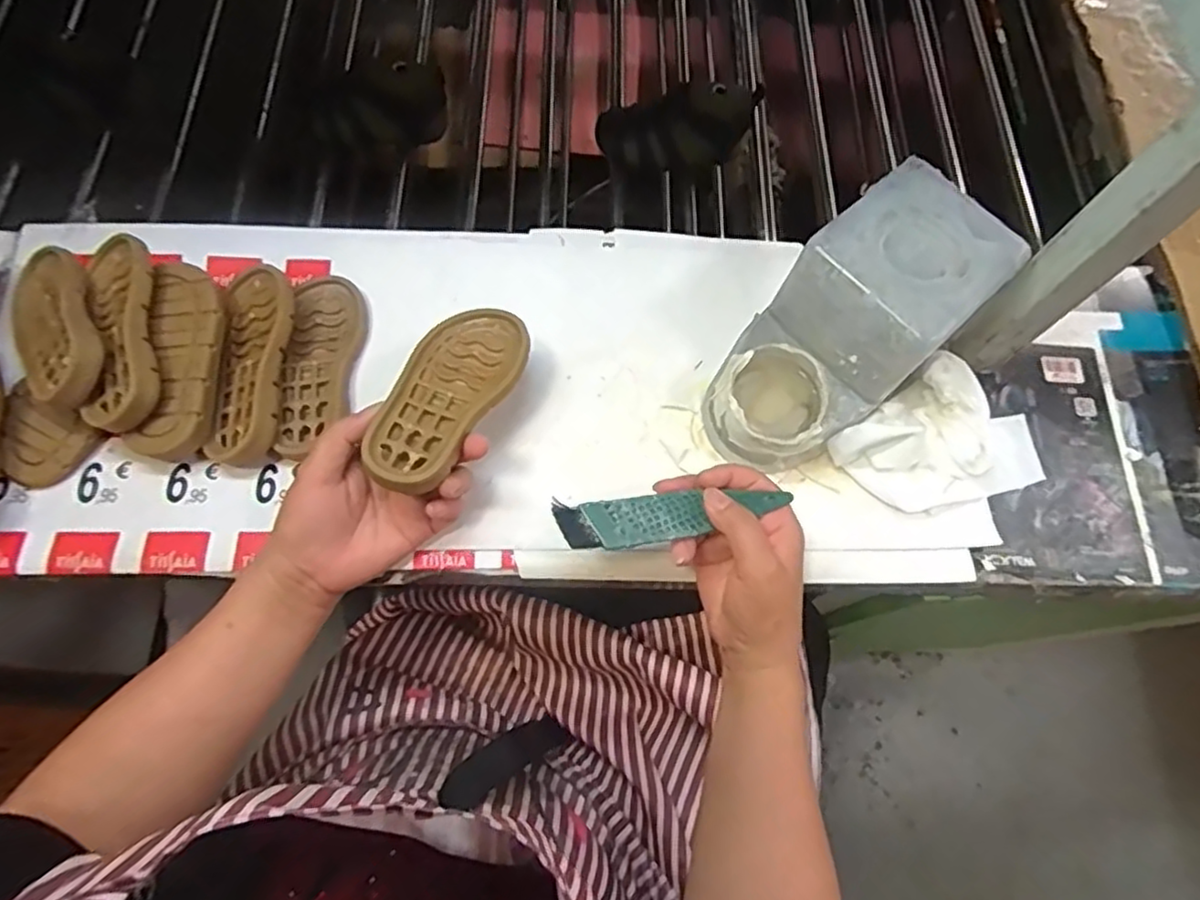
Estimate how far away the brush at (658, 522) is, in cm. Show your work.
Edges: (554, 521), (791, 503)
True span parallel to the image plane ≈ 14.3 cm
Apparent span = sqrt((791 - 554)^2 + (521 - 503)^2) = 238 px
Focal length ≈ 690 px
Distance = focal length * true span / apparent span = 690 * 14.3 / 238 = 41.5 cm
